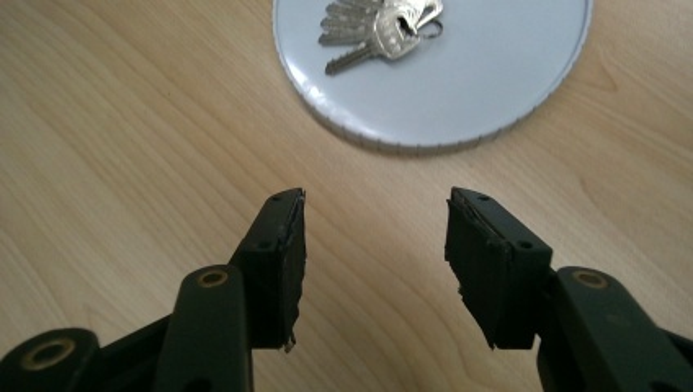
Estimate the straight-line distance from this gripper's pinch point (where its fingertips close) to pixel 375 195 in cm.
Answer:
7.8

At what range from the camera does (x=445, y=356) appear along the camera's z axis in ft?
0.57

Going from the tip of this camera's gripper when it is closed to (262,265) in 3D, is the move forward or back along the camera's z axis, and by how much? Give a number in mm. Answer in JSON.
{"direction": "back", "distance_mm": 41}

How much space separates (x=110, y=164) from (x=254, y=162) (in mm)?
95

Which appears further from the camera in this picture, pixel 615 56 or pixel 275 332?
pixel 615 56

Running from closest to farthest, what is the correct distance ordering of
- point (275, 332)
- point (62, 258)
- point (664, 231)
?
1. point (275, 332)
2. point (664, 231)
3. point (62, 258)

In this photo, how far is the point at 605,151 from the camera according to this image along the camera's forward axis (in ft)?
0.58

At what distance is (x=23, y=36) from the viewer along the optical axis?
9.65 inches

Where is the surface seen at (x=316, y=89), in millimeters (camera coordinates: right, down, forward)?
(-16, -57, 190)

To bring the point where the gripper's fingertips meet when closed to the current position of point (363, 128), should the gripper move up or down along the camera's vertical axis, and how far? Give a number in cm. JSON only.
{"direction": "up", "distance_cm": 4.1}

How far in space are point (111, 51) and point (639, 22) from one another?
0.31 m

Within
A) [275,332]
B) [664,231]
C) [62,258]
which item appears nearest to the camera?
[275,332]

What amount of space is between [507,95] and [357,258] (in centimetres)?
11.3

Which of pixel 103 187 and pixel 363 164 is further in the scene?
pixel 103 187

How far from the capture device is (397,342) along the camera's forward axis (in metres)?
0.18

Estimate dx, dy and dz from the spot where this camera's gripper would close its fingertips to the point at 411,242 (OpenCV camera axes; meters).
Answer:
(0.025, 0.018, 0.071)

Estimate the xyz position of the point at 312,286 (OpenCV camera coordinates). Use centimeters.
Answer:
(-1.7, 4.8, 18.7)

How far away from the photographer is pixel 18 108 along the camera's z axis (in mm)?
236

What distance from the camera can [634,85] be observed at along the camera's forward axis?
0.18 metres

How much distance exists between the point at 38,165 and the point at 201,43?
0.13 metres

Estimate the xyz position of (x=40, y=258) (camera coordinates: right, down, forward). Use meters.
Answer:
(-0.187, 0.039, 0.215)

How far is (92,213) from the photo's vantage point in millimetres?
215

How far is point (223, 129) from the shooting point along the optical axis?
21.0 cm

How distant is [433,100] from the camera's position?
0.18m

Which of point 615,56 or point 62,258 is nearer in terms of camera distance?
point 615,56

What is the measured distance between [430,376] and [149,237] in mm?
172

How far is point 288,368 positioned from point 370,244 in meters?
0.08
